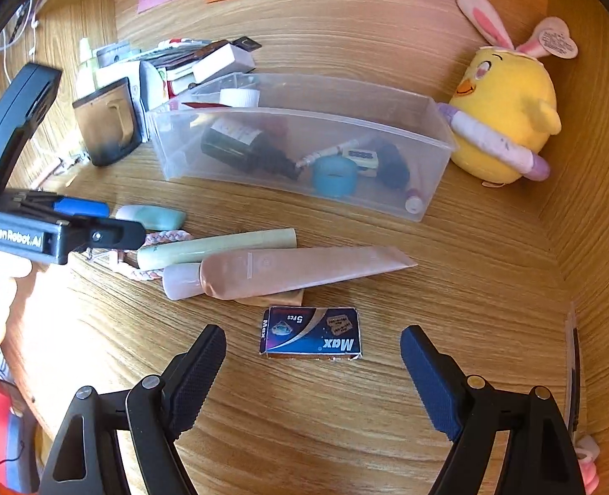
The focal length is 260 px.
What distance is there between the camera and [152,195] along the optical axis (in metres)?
0.222

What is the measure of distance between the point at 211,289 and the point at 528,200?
36.8 centimetres

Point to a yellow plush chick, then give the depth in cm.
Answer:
[505,114], 16.6 cm

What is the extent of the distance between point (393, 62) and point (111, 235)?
1.287 ft

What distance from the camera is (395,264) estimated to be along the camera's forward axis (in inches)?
5.33

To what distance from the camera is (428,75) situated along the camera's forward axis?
0.282 meters

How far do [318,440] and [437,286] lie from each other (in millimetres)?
120

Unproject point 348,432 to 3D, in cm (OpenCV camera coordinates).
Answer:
(2.0, 8.6, 9.7)

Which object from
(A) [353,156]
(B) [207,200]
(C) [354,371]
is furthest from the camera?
(B) [207,200]

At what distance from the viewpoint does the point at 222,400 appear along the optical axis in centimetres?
10.7

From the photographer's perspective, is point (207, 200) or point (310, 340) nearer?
point (310, 340)

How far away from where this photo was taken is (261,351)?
0.121 meters

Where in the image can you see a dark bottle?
(241, 152)

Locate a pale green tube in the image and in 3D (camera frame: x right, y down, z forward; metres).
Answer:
[216,248], at (-0.053, 0.000, 0.151)

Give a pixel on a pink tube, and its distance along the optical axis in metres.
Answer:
[287, 273], 0.138 metres

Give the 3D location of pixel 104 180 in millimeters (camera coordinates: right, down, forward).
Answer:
(-262, -91, 255)

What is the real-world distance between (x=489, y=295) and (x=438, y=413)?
12.6 cm

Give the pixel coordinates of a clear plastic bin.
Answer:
(300, 173)

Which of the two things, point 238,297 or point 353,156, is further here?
point 353,156

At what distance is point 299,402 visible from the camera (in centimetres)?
10.8

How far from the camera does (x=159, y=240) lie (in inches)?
6.89

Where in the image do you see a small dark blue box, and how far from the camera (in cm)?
(310, 332), 12.7 cm

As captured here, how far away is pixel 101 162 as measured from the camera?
0.895 ft
